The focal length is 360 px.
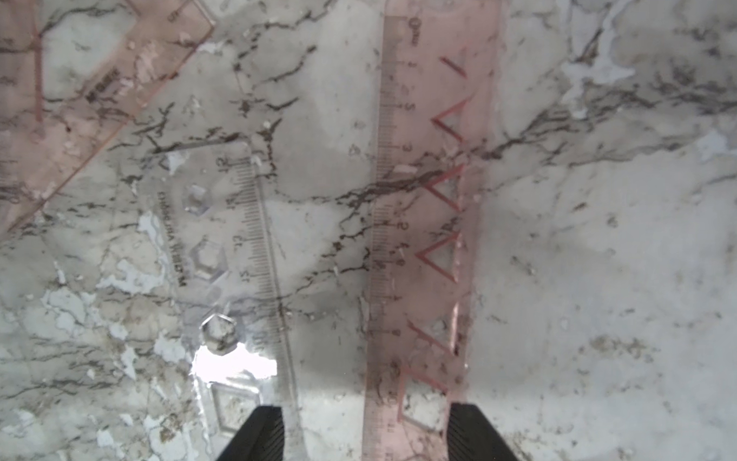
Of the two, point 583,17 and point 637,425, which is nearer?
point 583,17

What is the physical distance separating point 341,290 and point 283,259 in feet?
0.06

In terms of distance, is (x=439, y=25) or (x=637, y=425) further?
(x=637, y=425)

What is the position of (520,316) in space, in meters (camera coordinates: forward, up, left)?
(0.109, -0.023, -0.044)

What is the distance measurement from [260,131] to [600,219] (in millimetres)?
97

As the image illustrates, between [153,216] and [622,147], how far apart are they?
13.1 cm

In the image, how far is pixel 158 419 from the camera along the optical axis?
116mm

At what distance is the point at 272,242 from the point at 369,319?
1.40 inches

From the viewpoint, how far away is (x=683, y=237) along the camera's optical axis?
105mm

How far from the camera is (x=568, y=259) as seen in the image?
0.11 metres

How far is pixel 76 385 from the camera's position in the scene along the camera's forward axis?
4.47 inches

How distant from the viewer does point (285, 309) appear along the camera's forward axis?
0.357 ft

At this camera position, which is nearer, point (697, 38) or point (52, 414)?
point (697, 38)

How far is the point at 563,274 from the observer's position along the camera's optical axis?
107mm

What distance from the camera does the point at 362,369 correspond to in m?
0.11

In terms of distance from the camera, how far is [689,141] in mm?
100

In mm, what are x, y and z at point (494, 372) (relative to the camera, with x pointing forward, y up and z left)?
(113, -40, -38)

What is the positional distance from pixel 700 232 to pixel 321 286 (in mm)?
107

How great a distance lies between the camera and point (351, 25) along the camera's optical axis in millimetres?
94

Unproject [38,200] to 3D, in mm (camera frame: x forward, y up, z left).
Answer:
(102, 8, 96)
